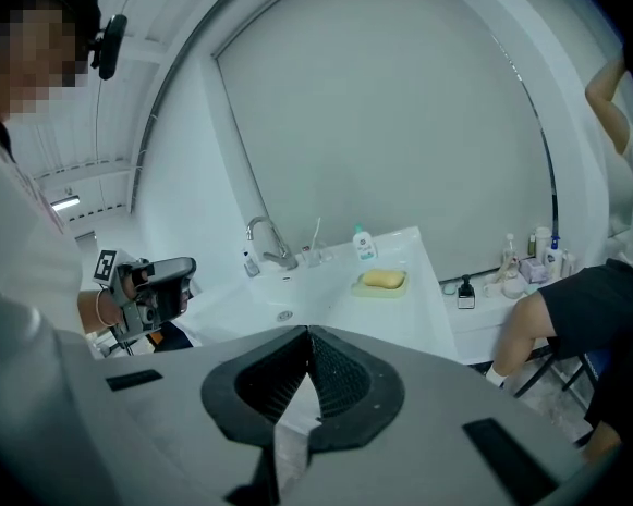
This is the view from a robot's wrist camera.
As the crow flies, point [392, 239] to the soap at [382, 281] is 0.248 meters.
The direct distance between point [403, 307] and point [256, 294] works out to 0.672 meters.
Between the soap at [382, 281] and point [313, 229], the lens is nearest to the soap at [382, 281].
The 3D distance between point [309, 248] and point [280, 273] comes to 0.202 meters.
